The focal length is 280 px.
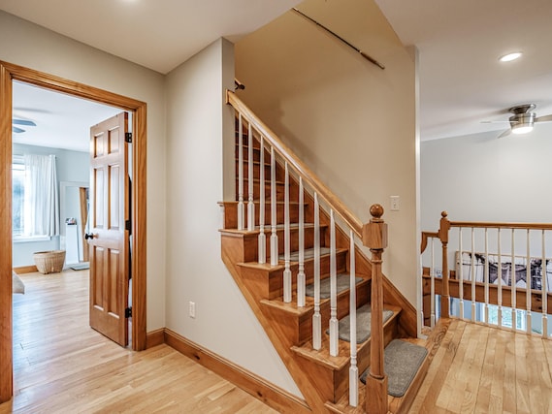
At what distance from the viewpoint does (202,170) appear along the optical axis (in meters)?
2.25

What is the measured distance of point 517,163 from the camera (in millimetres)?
4584

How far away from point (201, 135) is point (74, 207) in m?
5.73

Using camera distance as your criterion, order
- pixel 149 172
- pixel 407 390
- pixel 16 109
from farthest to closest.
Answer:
pixel 16 109
pixel 149 172
pixel 407 390

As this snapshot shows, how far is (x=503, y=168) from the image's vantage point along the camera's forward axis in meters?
4.71

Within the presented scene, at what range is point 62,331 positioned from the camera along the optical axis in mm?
2914

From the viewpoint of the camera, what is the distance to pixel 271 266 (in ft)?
5.88

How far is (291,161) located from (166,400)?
1700mm

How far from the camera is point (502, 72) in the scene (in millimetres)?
2755

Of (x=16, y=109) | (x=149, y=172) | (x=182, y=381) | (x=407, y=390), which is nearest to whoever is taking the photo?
(x=407, y=390)

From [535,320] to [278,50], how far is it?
5811 millimetres

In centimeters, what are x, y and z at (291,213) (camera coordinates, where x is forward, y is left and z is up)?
(273, -15, -7)

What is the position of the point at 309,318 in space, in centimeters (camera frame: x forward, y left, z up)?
(168, -20, -66)

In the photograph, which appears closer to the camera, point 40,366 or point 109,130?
point 40,366

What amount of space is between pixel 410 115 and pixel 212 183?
167cm

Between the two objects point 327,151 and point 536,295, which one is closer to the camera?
point 327,151

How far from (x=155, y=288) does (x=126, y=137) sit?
136 centimetres

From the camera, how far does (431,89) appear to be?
3189 millimetres

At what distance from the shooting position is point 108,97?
2.30m

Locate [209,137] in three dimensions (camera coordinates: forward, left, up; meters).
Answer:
(2.20, 0.51, 0.54)

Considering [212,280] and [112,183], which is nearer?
[212,280]

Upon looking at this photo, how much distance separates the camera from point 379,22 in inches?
93.9

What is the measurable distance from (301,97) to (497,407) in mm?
2934
